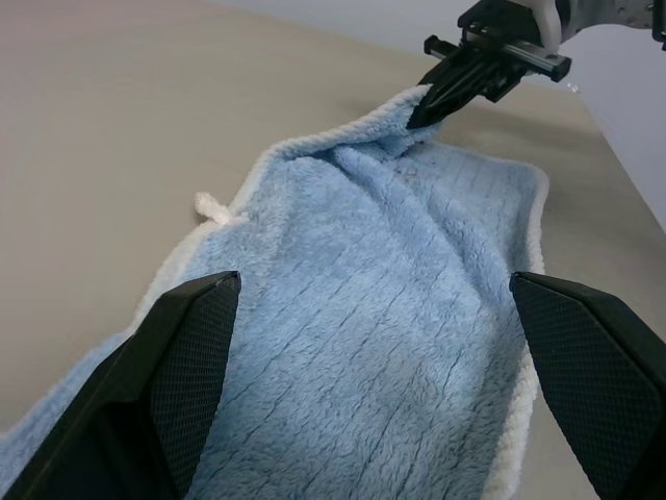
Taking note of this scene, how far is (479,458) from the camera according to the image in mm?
115

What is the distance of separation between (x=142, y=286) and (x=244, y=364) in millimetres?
50

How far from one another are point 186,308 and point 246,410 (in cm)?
5.3

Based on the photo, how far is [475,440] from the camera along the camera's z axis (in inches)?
4.71

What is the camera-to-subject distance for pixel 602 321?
69 millimetres

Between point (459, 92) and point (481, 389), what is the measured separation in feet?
0.60

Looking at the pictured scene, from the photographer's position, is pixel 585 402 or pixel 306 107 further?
pixel 306 107

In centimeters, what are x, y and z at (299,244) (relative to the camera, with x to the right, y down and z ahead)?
(-1.5, -0.3, 17.6)

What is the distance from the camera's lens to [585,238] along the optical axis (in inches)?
9.03

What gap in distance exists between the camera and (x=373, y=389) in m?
0.13

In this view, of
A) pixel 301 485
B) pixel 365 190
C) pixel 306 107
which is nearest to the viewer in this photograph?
pixel 301 485

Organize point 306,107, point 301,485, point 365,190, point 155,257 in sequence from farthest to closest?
point 306,107 → point 365,190 → point 155,257 → point 301,485

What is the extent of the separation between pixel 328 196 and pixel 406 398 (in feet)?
0.36

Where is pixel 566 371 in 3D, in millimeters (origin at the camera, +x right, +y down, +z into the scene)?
(45, 23, 78)

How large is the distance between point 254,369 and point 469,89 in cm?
21.3

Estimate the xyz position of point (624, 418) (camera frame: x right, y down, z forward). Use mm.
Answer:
(46, 26, 63)

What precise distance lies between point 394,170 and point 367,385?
0.15 meters

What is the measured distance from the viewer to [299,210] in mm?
191

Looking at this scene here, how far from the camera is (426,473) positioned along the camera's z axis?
0.361ft

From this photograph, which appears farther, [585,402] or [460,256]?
[460,256]

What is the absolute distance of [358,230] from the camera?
0.19 meters

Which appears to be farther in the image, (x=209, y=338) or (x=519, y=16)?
(x=519, y=16)

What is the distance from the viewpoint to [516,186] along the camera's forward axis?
0.26 m
